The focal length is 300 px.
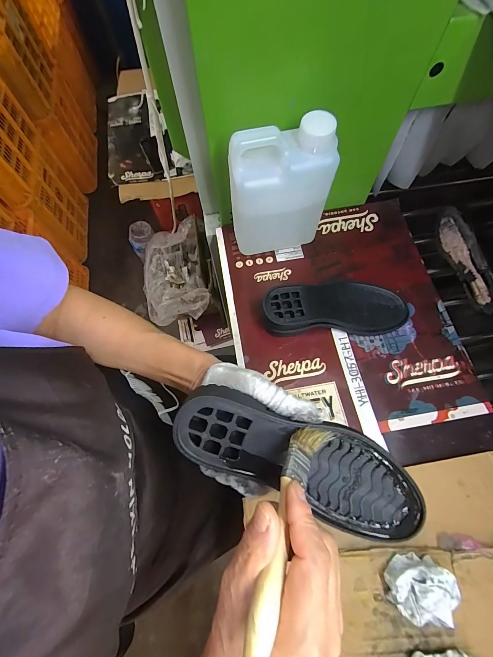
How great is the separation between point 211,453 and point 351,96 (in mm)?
440

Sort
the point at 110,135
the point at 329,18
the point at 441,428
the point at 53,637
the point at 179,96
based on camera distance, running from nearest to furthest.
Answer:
the point at 53,637 < the point at 329,18 < the point at 441,428 < the point at 179,96 < the point at 110,135

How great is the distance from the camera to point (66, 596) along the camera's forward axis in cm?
16.1

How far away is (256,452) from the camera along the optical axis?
0.239m

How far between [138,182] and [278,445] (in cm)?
113.6

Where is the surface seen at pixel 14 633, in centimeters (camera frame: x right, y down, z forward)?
(-11.4, 15.0, 14.6)

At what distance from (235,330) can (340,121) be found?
1.049 ft

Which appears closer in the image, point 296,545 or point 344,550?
point 296,545

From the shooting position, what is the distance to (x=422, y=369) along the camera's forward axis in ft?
1.393

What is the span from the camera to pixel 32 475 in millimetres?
152

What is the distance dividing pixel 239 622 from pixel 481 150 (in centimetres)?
71.8

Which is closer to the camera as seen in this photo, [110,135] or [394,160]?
[394,160]

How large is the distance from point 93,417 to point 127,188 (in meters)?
1.065

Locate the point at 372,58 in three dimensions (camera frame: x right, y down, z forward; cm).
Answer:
(14.1, -30.2, 33.1)

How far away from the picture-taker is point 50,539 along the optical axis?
0.162 metres

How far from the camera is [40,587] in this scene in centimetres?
15.6

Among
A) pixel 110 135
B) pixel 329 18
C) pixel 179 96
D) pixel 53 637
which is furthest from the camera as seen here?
pixel 110 135

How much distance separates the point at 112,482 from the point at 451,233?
0.592 m

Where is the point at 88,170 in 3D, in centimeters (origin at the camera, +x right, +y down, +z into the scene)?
(-87.4, -87.6, 164.5)

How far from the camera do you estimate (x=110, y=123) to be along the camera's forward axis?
122.7 centimetres

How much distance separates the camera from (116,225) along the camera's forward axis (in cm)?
180.0

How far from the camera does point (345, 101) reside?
373 millimetres

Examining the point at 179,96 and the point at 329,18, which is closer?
the point at 329,18
